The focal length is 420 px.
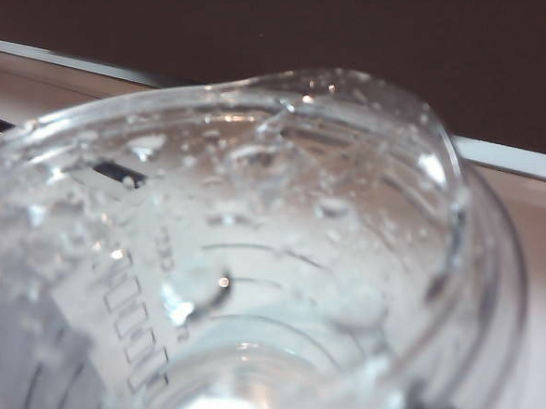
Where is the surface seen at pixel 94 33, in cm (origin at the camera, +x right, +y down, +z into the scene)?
(-18.0, -17.3, 42.8)

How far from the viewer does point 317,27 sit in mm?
289

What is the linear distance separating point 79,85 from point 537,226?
442 mm

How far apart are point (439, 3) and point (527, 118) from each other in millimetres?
83

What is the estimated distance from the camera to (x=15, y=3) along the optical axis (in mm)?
477

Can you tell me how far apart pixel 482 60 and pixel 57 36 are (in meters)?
0.43

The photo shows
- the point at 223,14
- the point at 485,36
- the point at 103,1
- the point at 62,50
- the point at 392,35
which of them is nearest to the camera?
the point at 485,36

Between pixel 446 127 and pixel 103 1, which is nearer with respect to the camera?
pixel 446 127

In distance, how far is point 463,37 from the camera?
242mm

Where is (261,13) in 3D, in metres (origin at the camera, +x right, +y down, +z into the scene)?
(-0.008, -0.138, 0.307)

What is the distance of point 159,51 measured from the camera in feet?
1.27

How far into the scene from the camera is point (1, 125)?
1.221 ft

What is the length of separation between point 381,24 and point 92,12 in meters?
0.29

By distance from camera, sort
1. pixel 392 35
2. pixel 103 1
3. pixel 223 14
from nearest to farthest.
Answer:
pixel 392 35 < pixel 223 14 < pixel 103 1

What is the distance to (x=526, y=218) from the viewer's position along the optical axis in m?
0.24

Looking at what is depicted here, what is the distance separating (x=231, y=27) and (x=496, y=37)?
0.616ft

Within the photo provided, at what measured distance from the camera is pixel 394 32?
262 mm

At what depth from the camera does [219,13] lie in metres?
0.33

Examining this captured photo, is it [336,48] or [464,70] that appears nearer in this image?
[464,70]

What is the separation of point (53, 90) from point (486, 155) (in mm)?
417

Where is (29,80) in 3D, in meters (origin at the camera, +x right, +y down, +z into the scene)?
(-0.275, -0.140, 0.477)

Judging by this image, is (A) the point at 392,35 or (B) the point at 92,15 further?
(B) the point at 92,15

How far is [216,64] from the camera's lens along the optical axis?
0.36 metres
